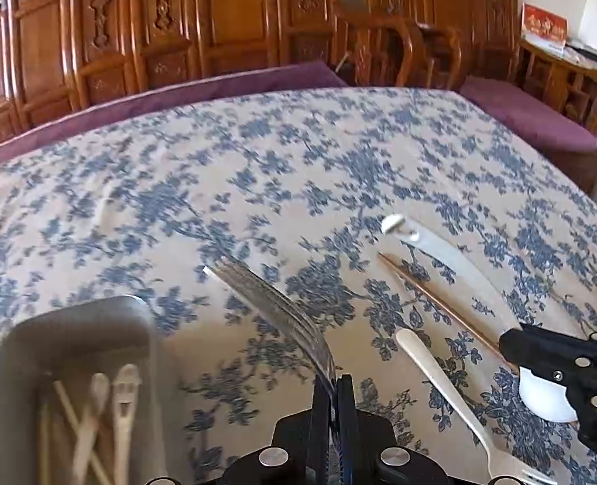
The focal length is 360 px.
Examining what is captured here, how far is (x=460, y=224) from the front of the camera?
0.33 metres

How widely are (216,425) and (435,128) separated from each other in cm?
50.0

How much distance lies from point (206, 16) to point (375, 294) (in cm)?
116.4

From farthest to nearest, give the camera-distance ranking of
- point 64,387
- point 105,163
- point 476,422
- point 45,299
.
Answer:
point 105,163 → point 45,299 → point 64,387 → point 476,422

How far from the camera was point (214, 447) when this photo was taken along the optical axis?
182 mm

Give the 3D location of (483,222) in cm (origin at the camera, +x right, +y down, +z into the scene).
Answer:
(18.8, -2.6, 33.6)

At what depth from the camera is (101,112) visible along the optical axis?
970 mm

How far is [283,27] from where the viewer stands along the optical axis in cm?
108.4

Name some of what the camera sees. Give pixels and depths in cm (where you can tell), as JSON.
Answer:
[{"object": "grey utensil tray", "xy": [71, 331], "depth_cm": 20.4}, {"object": "bench", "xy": [237, 6], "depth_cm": 101.8}, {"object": "steel fork", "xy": [276, 308]}]

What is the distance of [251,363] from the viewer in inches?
8.83

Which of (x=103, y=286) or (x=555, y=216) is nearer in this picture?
(x=103, y=286)

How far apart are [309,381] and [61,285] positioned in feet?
0.80

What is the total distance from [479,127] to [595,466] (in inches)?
20.89

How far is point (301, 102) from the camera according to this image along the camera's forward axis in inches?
22.52

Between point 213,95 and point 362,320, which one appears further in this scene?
point 213,95

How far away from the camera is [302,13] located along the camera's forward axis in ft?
3.51

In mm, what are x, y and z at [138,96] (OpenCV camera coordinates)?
(-526, -490, 1031)

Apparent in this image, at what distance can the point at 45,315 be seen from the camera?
7.53 inches
